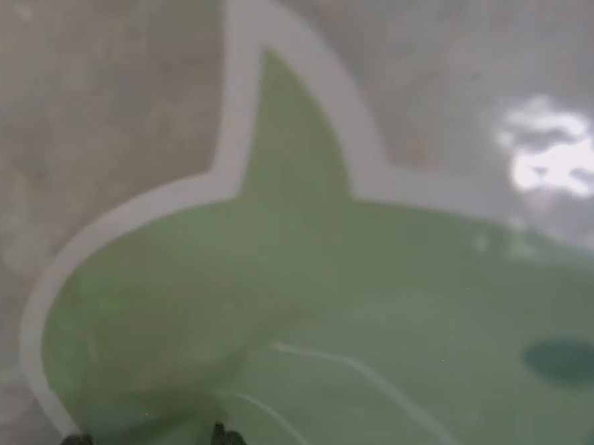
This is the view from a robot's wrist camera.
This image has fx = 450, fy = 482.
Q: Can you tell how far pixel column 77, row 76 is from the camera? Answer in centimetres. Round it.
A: approximately 6 centimetres
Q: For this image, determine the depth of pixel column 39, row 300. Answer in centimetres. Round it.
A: approximately 7 centimetres
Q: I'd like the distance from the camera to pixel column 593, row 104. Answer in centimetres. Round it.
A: approximately 10 centimetres
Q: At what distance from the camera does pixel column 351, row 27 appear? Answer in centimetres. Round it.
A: approximately 7 centimetres
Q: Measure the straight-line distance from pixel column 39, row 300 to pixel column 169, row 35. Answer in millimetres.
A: approximately 49 millimetres
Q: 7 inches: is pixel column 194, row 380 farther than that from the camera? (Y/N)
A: N
